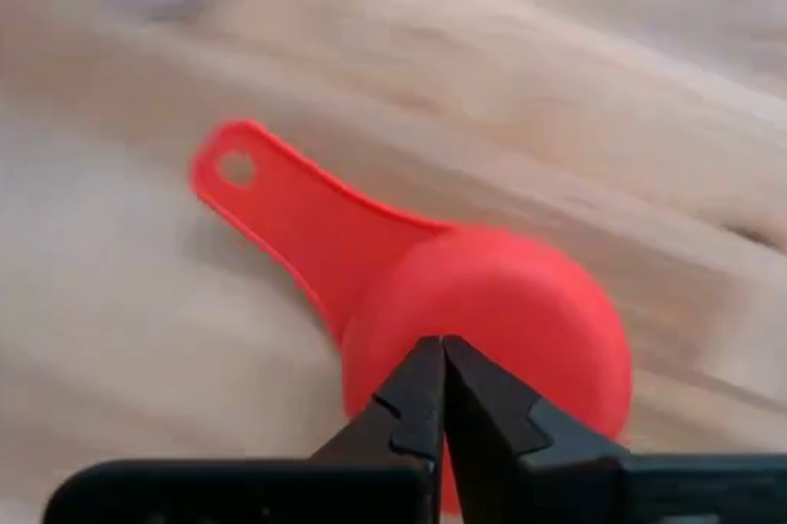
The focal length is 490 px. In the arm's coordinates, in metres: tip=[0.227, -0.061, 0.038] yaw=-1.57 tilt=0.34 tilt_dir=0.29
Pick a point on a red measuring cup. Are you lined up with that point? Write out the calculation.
Red measuring cup: pixel (512, 325)
Spot straight below the gripper: (446, 325)
Offset right in the image ≈ 0.017 m
Offset up in the image ≈ 0.004 m
Image right, in the arm's axes = (cos(yaw), sin(yaw)) = (cos(-1.57), sin(-1.57)) = (0.001, -1.000)
Image up, in the arm's axes = (-sin(yaw), cos(yaw)) = (1.000, 0.001)
Move = offset right · image right + offset up · image up = 0.017 · (0.001, -1.000) + 0.004 · (1.000, 0.001) = (0.004, -0.017) m
Target = tip + move = (0.227, -0.061) + (0.004, -0.017) = (0.231, -0.078) m
Length of the move = √(0.004² + (-0.017)²) = 0.017 m
Lined up (within 0.02 m)? 0.017 < 0.02, so yes
